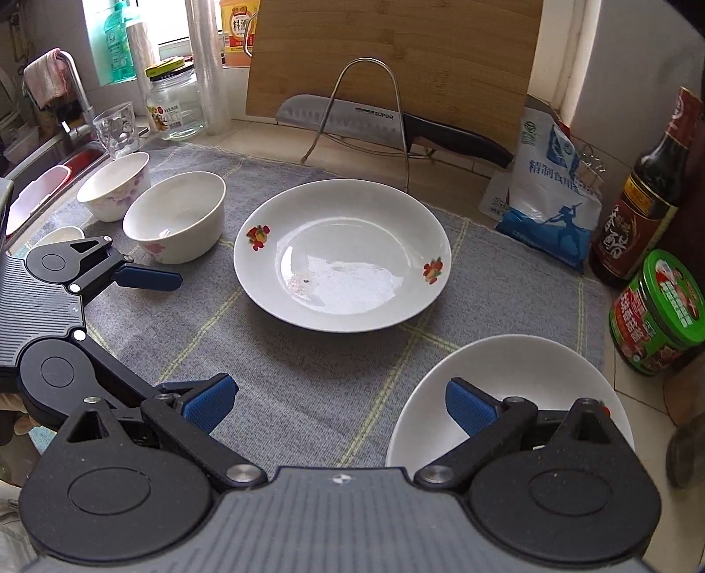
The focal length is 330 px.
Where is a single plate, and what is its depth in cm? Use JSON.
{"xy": [344, 254], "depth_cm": 29.6}
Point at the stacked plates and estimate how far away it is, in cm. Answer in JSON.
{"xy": [520, 379], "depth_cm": 21.0}
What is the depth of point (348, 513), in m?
0.04
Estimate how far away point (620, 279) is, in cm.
27.0
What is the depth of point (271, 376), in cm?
22.9
